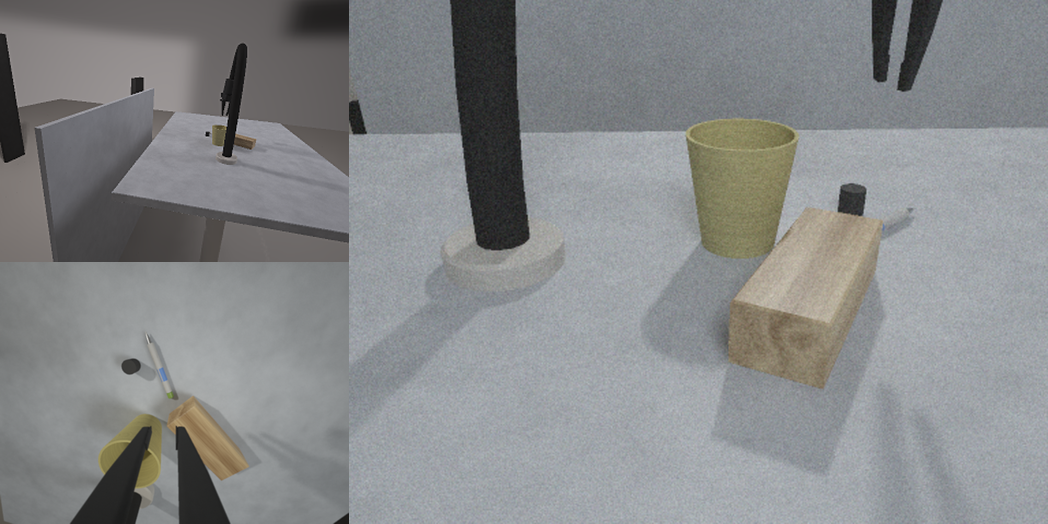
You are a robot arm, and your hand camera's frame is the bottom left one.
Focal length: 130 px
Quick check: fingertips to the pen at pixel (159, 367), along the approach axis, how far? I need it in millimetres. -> 122 mm.
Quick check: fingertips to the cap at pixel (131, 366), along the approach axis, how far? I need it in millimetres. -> 112 mm.
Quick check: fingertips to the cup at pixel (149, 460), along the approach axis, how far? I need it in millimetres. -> 76 mm.
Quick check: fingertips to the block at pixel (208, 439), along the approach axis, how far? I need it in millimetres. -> 79 mm.
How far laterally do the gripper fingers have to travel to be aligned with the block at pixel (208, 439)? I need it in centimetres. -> 6.3 cm to the right.
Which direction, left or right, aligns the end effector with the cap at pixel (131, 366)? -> Left.
